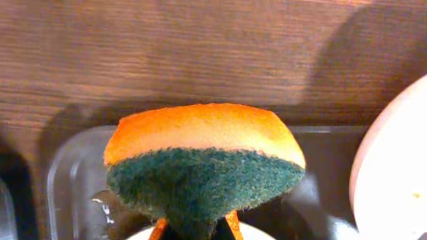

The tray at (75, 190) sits 8 inches from the camera.
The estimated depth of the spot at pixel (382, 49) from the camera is 8 inches.
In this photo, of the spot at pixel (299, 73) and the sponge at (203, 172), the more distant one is the spot at pixel (299, 73).
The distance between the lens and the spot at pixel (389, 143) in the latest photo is 8 inches.
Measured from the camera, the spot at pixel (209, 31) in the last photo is 8 inches away.
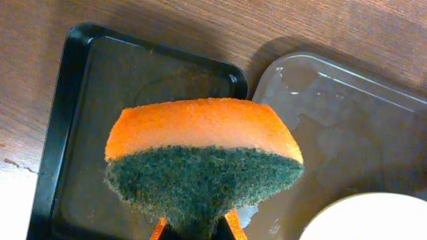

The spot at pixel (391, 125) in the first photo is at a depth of 7 inches.
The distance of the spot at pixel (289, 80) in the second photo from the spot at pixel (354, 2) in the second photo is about 4 inches.
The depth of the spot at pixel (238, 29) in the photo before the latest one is 8 inches.
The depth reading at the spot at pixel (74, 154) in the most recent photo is 12 inches.
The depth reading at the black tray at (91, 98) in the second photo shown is 12 inches.
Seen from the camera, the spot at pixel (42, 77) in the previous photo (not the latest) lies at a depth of 7 inches.
